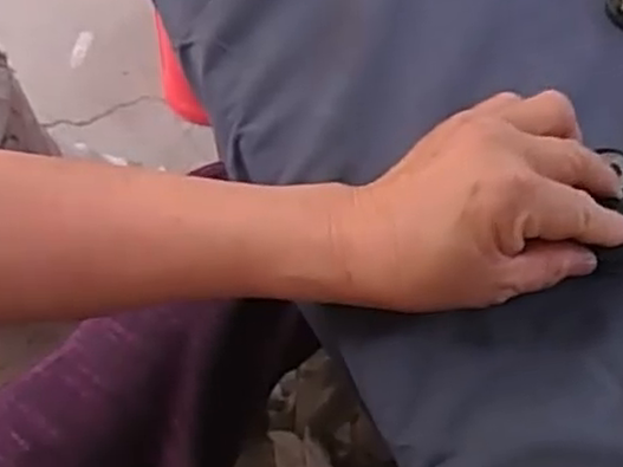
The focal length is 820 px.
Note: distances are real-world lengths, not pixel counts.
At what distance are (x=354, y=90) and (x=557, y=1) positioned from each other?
0.431ft

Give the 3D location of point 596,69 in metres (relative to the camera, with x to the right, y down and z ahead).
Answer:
(0.155, -0.089, 0.443)

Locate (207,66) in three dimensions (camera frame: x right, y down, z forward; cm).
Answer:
(-5.4, -8.8, 45.2)

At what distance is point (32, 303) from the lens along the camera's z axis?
1.138 ft

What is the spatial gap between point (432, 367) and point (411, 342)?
0.015m

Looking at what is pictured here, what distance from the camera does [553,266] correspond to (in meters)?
0.352

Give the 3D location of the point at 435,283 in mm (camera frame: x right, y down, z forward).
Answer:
(52, 21, 334)

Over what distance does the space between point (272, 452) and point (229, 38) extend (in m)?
0.491

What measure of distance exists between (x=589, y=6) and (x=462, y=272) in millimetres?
216

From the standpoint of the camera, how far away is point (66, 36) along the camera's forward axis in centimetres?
112.4

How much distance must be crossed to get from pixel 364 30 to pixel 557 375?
21.7 centimetres

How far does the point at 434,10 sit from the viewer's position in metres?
0.460

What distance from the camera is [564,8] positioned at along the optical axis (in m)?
0.464

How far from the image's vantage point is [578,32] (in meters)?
0.454

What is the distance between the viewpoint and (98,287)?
0.344m

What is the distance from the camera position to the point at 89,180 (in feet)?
1.123

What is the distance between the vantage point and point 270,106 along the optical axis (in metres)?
0.434
